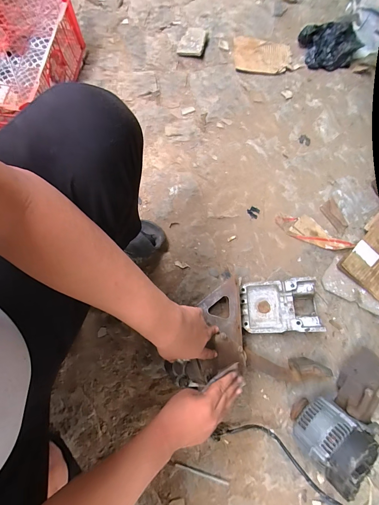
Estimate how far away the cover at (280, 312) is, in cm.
73.0
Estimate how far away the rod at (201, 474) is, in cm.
67.4
